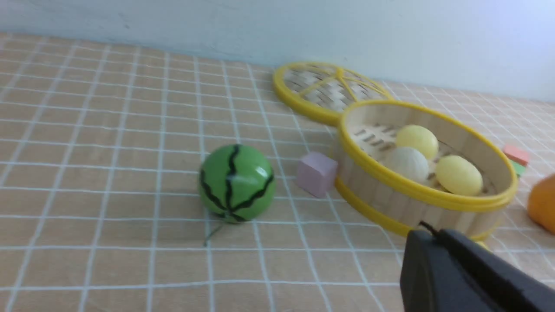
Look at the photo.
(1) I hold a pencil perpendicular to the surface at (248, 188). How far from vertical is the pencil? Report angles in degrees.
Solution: 59
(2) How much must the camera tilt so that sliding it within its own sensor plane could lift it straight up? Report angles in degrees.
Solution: 33
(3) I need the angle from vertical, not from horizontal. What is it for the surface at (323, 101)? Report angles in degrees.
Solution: 77
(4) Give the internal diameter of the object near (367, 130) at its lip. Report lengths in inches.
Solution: 8
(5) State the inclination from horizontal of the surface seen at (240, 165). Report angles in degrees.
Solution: 22
